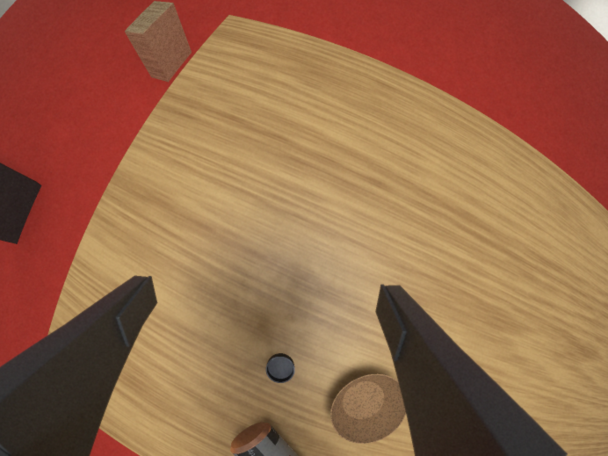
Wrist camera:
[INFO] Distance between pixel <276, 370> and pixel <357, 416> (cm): 11 centimetres
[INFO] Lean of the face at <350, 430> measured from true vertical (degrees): 29 degrees
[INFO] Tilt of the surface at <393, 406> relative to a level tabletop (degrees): 59 degrees
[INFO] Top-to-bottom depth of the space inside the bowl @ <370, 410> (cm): 3 centimetres
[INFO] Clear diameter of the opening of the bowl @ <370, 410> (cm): 8 centimetres
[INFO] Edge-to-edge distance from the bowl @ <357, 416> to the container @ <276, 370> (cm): 5 centimetres
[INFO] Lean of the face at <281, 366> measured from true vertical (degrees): 90 degrees
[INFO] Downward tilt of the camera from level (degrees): 79 degrees
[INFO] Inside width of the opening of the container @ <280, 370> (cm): 3 centimetres
